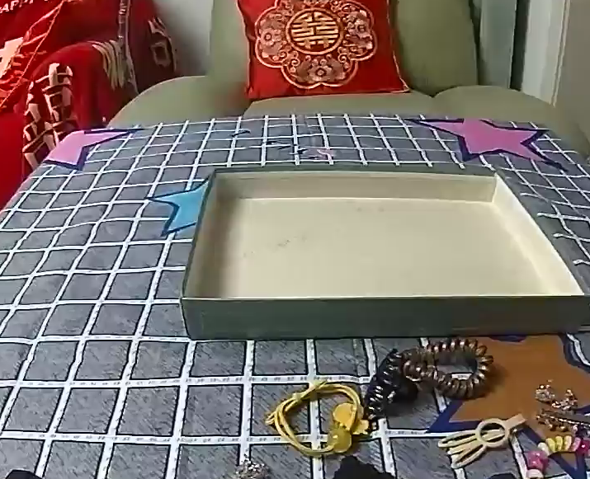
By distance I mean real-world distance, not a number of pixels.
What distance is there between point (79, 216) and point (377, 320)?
330 millimetres

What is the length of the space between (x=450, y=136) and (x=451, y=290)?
1.222 ft

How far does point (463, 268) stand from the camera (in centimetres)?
40.2

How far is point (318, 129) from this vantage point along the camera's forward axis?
69.5 centimetres

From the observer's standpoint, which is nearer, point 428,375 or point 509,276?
point 428,375

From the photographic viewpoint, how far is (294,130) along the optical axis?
683mm

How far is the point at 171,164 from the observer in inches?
23.40

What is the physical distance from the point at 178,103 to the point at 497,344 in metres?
0.872

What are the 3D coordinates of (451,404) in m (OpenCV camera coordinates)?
(0.096, 0.096, 0.285)

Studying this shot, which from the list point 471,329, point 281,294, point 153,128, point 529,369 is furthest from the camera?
point 153,128

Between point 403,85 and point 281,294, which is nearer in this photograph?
point 281,294

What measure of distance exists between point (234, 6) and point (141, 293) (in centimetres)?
121.5

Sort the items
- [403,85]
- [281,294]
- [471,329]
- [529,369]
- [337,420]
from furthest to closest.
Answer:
[403,85]
[281,294]
[471,329]
[529,369]
[337,420]

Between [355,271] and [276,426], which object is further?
[355,271]

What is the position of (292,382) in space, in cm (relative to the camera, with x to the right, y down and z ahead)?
(-0.1, 8.6, 29.9)

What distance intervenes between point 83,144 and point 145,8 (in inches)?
47.06

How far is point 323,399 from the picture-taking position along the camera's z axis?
0.289m

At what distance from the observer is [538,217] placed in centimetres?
48.8

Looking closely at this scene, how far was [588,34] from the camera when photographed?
47.84 inches

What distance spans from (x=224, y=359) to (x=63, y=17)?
1117 millimetres

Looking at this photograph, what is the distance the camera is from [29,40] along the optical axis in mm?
1106

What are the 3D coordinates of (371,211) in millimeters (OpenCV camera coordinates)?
(73, -28, 482)

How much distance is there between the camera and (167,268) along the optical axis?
407 millimetres
